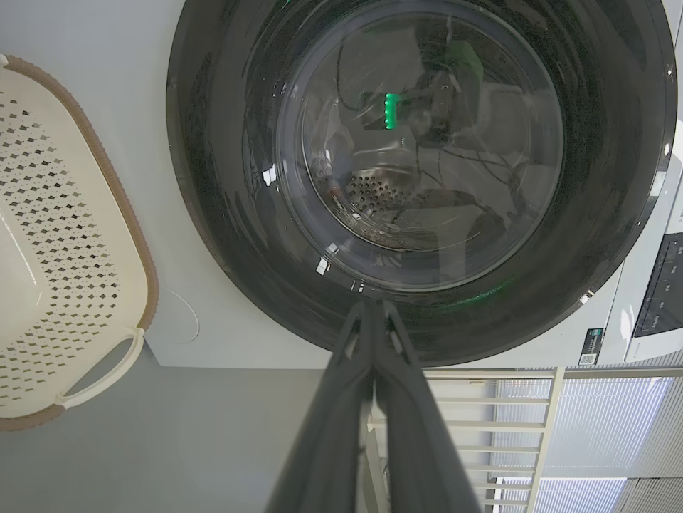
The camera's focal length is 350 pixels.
Identify the one closer to the camera: the surface at (583, 180) or the surface at (36, 184).
surface at (583, 180)
Is the surface at (555, 74) at less than 10 centimeters from the camera?
Nope
The surface at (80, 132) is it farther from camera than the surface at (193, 241)?
Nope
Give the depth of the surface at (558, 73) relative to the camera. Answer in centimeters. Digits only.
25.8
Depth to the surface at (205, 356), please. Answer in centimeters. Digits only.
53.0
Tell me the distance between the surface at (558, 73) and the surface at (80, 132). Answer in centimeters. Digits only.
43.9
